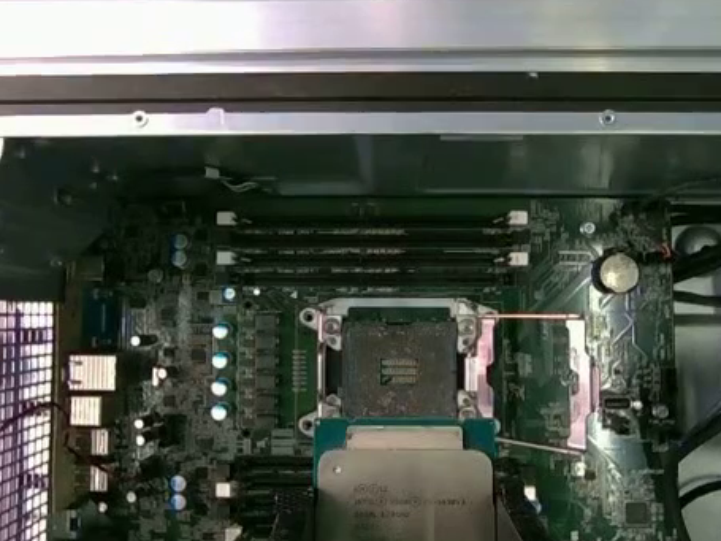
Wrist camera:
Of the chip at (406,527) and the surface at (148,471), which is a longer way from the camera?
surface at (148,471)

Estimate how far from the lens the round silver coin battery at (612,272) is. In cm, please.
32.1

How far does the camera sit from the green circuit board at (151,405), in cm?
33.0

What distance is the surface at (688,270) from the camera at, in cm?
33.4

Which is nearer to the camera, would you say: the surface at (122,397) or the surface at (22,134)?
surface at (22,134)

